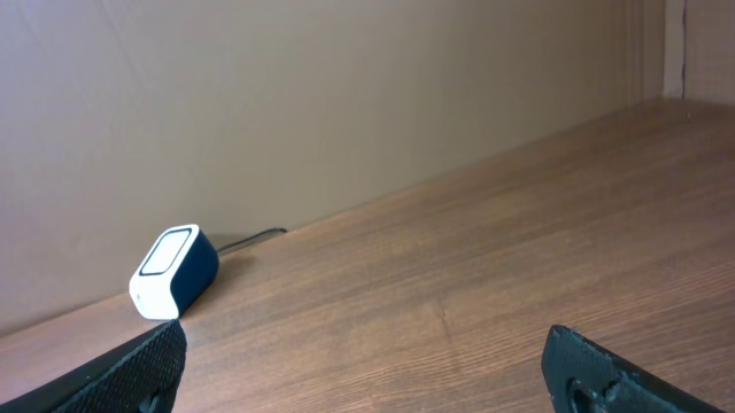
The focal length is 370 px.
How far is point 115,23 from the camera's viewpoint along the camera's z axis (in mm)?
493

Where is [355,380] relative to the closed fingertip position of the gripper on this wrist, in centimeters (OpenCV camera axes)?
(-0.7, 11.6, 22.5)

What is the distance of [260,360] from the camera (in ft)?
1.261

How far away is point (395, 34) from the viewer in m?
0.533

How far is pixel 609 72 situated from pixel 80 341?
0.917 metres

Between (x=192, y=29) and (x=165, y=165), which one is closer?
(x=192, y=29)

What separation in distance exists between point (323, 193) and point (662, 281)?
45.9 centimetres

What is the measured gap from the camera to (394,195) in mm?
631

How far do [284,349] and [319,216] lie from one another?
289mm

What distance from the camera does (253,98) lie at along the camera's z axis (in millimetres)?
552

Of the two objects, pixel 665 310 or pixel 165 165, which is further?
pixel 165 165

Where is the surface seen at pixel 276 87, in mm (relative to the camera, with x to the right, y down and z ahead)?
(-130, -173, 549)

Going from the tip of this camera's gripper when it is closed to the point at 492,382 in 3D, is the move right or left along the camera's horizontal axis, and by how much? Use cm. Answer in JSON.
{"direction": "right", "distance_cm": 9.5}

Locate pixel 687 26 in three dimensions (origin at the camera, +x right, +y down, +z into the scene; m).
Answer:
(0.479, -0.264, 0.548)

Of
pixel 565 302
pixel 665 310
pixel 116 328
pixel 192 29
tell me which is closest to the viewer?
pixel 665 310

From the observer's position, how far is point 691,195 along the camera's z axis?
38.0 centimetres

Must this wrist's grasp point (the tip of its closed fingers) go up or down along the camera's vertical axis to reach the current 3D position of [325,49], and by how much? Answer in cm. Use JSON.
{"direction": "up", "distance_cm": 25.8}

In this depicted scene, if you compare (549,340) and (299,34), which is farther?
(299,34)

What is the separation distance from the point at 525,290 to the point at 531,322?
4.0 centimetres

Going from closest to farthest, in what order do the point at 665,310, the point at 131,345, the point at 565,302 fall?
the point at 131,345
the point at 665,310
the point at 565,302

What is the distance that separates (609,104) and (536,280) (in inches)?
16.76

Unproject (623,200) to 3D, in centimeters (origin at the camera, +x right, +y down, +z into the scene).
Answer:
(28.8, -0.5, 41.1)

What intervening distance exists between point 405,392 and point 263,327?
0.204 metres

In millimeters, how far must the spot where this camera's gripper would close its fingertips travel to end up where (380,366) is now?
253

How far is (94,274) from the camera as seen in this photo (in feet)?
2.136

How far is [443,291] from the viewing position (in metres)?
0.381

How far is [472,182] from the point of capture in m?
0.572
